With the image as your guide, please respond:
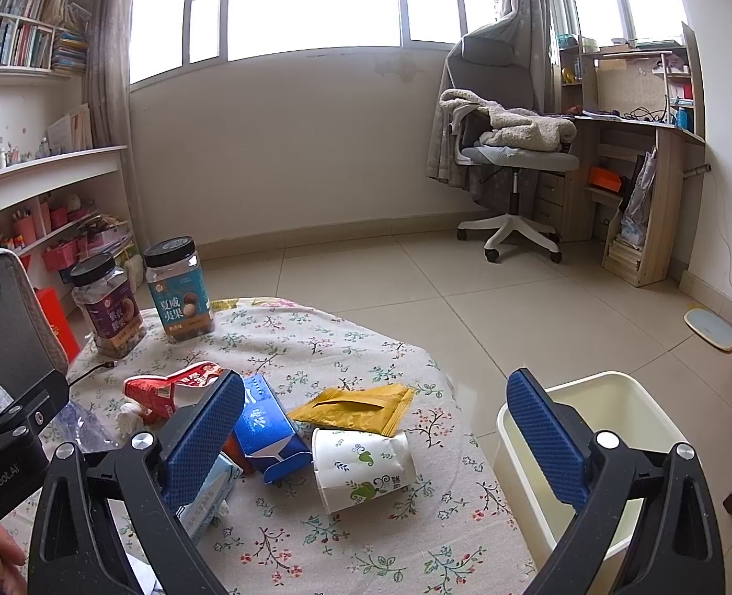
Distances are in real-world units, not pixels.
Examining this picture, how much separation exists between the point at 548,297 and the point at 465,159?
77.1cm

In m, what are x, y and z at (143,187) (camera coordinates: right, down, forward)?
(-1.214, -0.577, 1.370)

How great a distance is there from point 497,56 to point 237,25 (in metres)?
1.404

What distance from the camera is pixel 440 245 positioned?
1554mm

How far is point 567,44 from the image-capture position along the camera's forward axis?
3.963 feet

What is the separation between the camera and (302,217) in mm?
1658

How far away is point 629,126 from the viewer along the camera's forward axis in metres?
0.967

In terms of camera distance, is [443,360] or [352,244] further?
[352,244]

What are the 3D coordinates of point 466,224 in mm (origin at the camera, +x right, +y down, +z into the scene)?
(524, -382, 1599)

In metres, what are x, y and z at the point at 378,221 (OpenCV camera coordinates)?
(0.066, -0.413, 1.722)

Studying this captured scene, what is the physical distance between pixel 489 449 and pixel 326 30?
1873 millimetres

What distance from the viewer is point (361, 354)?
1.433 ft

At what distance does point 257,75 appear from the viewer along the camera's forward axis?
1269 millimetres

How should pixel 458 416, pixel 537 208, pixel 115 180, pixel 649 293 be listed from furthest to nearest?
pixel 537 208 > pixel 115 180 > pixel 649 293 > pixel 458 416

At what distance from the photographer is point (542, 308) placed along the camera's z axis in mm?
982

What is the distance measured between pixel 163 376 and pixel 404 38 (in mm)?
1798

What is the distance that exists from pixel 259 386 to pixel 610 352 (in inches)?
35.99

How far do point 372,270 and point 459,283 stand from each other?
37.4 centimetres

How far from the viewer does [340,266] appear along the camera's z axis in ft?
4.654

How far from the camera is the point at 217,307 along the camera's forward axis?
579mm

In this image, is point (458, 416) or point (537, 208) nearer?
point (458, 416)

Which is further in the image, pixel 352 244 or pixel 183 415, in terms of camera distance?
pixel 352 244

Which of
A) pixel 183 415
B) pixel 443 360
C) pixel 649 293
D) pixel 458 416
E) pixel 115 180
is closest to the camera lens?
pixel 183 415
